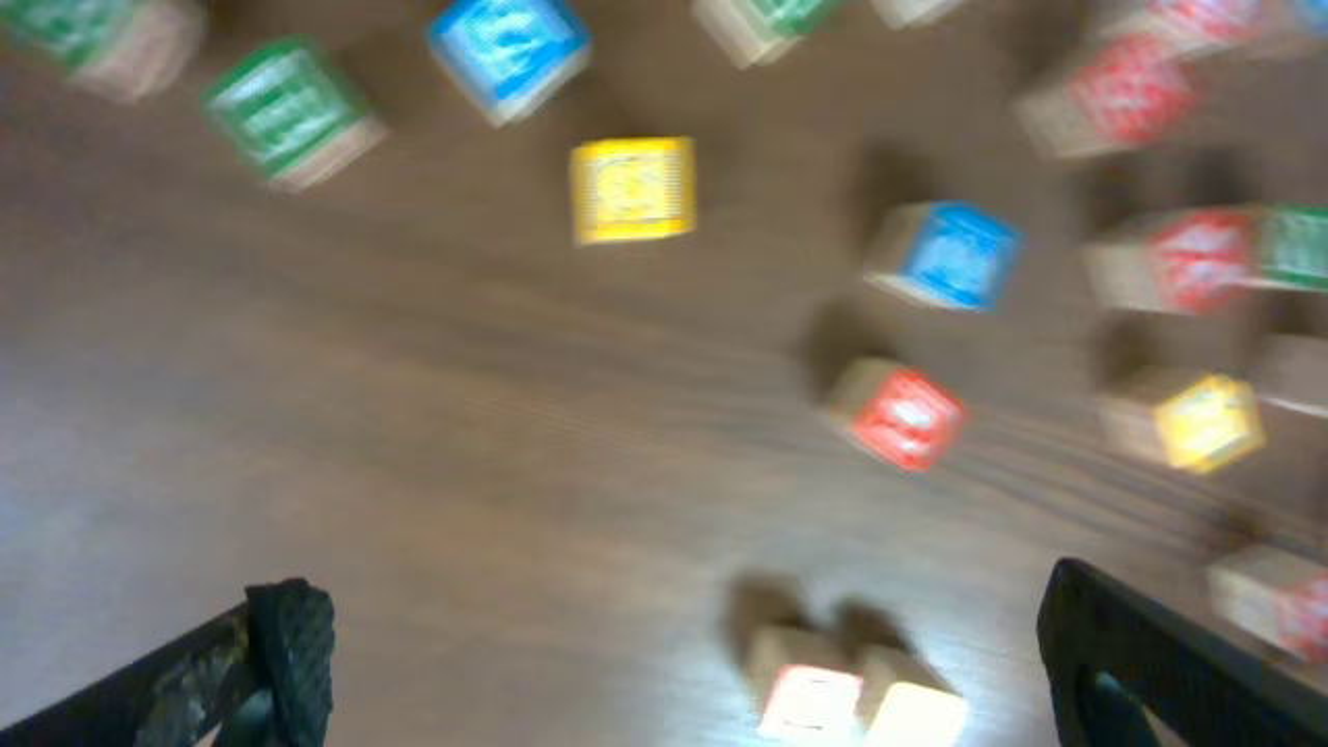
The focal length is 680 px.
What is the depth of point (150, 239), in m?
0.227
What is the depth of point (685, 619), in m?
0.280
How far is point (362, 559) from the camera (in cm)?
25.5
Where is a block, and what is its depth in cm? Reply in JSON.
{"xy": [509, 44], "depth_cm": 20.6}
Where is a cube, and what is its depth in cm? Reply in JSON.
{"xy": [633, 175], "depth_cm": 21.8}
